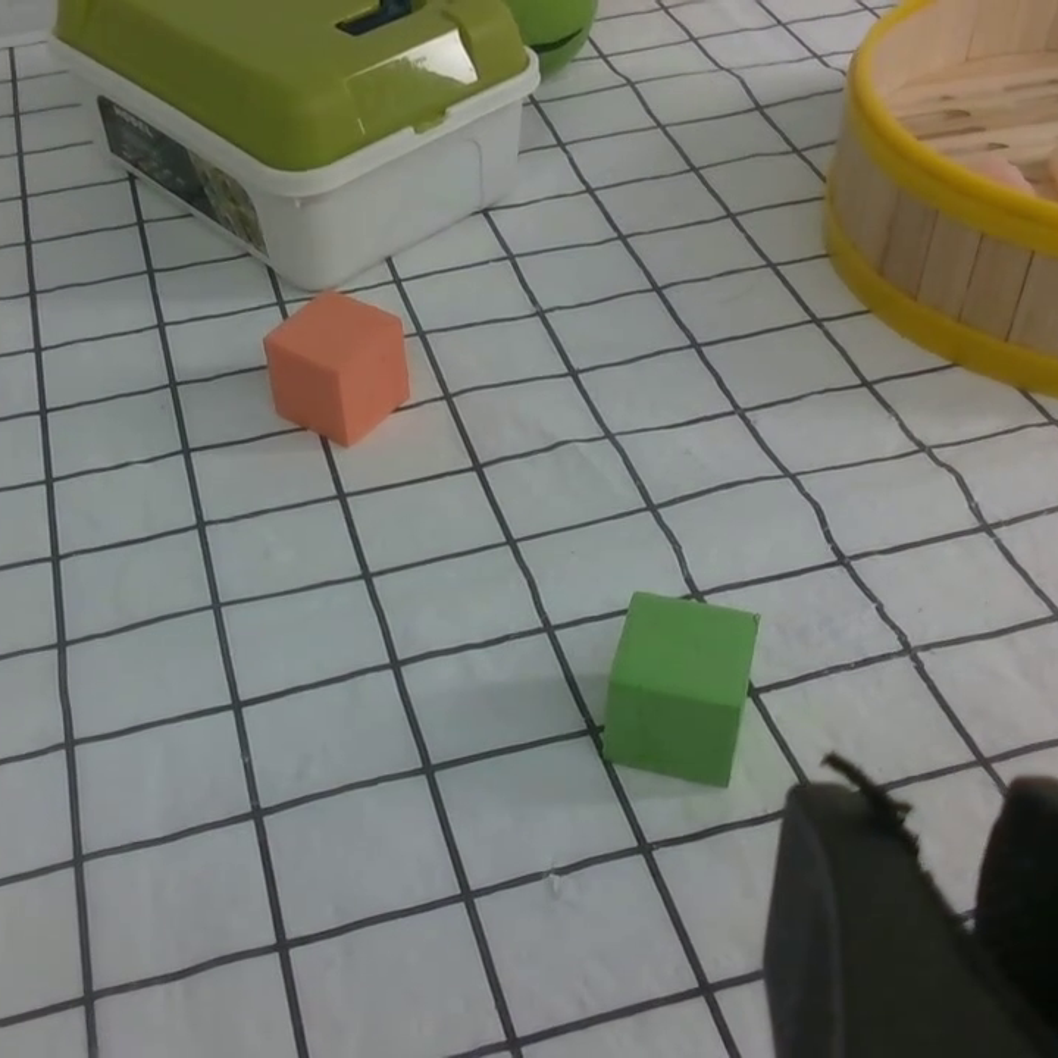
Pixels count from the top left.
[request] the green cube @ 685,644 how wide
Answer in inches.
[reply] 1.3 inches
